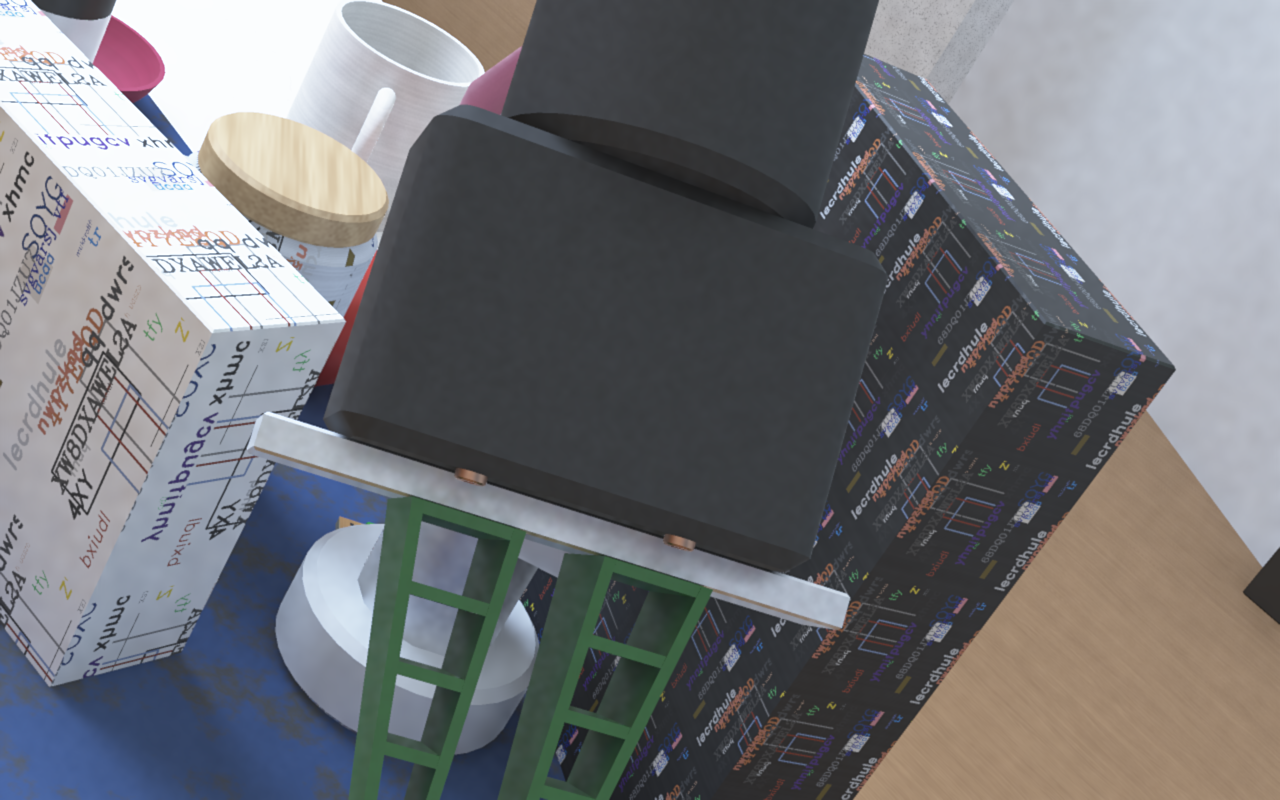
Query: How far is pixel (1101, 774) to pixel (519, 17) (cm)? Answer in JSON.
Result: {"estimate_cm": 226.9}
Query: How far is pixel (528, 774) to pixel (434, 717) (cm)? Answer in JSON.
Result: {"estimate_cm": 1.8}
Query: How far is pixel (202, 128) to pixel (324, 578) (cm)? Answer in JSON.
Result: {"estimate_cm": 42.6}
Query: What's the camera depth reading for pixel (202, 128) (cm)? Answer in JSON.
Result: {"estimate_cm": 103.6}
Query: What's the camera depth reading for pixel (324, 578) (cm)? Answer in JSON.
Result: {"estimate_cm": 69.4}
